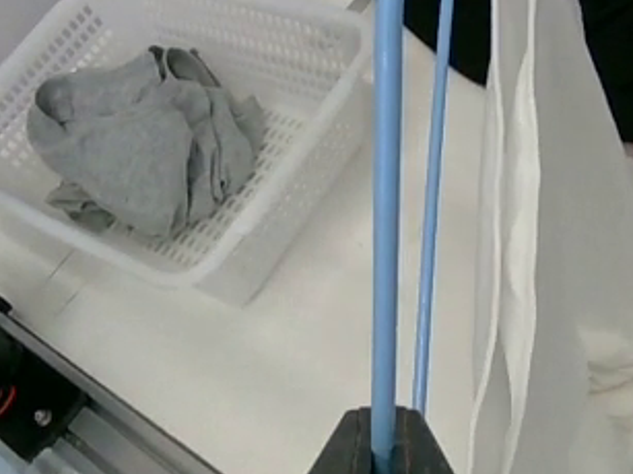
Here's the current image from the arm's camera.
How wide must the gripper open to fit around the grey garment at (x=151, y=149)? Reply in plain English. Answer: Approximately 188 mm.
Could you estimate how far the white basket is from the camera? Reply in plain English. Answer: I'd estimate 687 mm.
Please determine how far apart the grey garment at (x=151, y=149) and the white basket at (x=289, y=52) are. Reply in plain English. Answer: Estimated: 144 mm.
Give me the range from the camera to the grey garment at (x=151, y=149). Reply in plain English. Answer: That's 667 mm.
